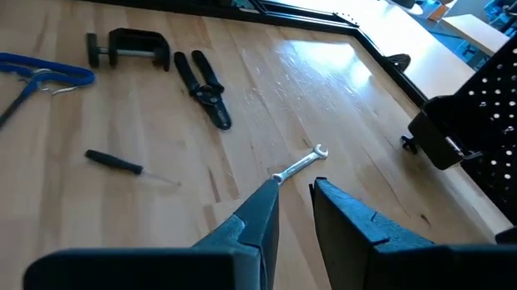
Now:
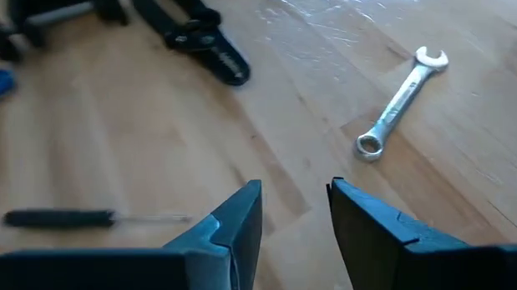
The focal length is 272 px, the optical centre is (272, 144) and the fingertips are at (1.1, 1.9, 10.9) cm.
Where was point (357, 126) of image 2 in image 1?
[275, 169]
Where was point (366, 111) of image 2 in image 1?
[281, 164]
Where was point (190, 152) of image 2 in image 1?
[188, 154]
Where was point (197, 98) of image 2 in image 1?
[198, 128]
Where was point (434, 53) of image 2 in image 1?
[323, 149]
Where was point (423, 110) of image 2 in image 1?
[308, 173]
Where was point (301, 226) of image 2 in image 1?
[234, 203]
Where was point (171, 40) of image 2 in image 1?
[194, 92]
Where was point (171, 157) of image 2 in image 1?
[178, 153]
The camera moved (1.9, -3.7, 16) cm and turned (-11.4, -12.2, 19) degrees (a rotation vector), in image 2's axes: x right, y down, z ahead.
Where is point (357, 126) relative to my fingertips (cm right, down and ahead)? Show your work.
Same point in image 1: (275, 169)
Lens distortion: small
With the camera's turn undone = (275, 169) rotated by (11.4, 12.2, -19) degrees = (332, 103)
Disparity in x = 332 - 357 = -25 px
Pixels from centre = 332 - 272 = 60 px
Depth = (focal length * move right - pixels from centre * move ahead) / disparity = (272 * 1.9 - 60 * 16) / (-25) = (516.8 - 960) / (-25) = -443.2 / (-25) = 17.7 cm
Right of the camera = (x - centre x) * depth / focal length = (357 - 272) * 17.7 / 272 = 5.5 cm
Down from the camera = (y - centre y) * depth / focal length = (126 - 144) * 17.7 / 272 = -1.2 cm
Offset = (right, down, depth) - fingertips = (5.5, -1.2, 17.7) - (1.1, 1.9, 10.9) = (4.4, -3.1, 6.8) cm
Is that point where the fingertips would close? no
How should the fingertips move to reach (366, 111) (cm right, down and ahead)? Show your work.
Same point in image 1: (281, 164)
Lens distortion: small
With the camera's turn undone = (281, 164) rotated by (11.4, 12.2, -19) degrees = (337, 96)
Disparity in x = 337 - 366 = -29 px
Pixels from centre = 337 - 272 = 65 px
Depth = (focal length * move right - pixels from centre * move ahead) / disparity = (272 * 1.9 - 65 * 16) / (-29) = (516.8 - 1040) / (-29) = -523.2 / (-29) = 18.0 cm
Right of the camera = (x - centre x) * depth / focal length = (366 - 272) * 18.0 / 272 = 6.2 cm
Down from the camera = (y - centre y) * depth / focal length = (111 - 144) * 18.0 / 272 = -2.2 cm
Offset = (right, down, depth) - fingertips = (6.2, -2.2, 18.0) - (1.1, 1.9, 10.9) = (5.1, -4.1, 7.1) cm
Is that point where the fingertips would close? no
